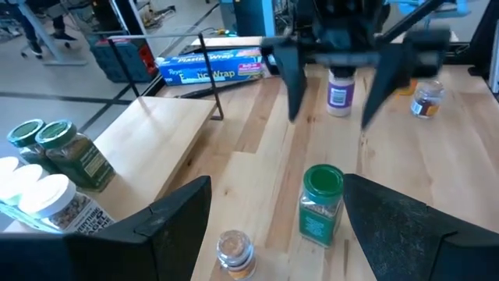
Q: moving the gripper right: does that increase its distance from the green-lidded jar near 321,202? Return a boolean.
A: False
Q: To be centred horizontally in the shot, must the green-labelled jar near 23,133 move to the right or to the left?
A: right
Q: Regarding the picture, is the green-lidded jar near 321,202 down or up from the green-labelled jar near 23,133?
A: down
Q: Can you tell me whether moving the gripper 46 centimeters forward would leave its fingertips short of the green-labelled jar near 23,133? Return a boolean.
A: False
